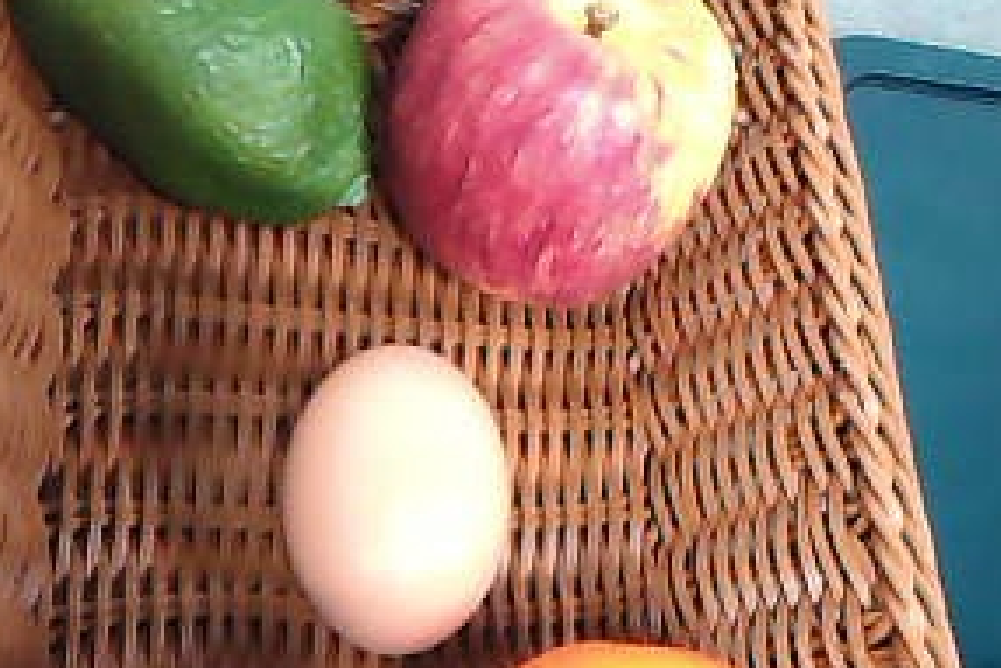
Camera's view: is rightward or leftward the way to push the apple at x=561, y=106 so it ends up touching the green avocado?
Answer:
Leftward
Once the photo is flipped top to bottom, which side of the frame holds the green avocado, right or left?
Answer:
Left
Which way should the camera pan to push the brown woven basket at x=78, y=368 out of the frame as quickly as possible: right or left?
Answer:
Right
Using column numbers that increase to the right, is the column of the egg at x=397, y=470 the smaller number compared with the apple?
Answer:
Yes
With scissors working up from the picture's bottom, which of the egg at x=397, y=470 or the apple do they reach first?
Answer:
The egg
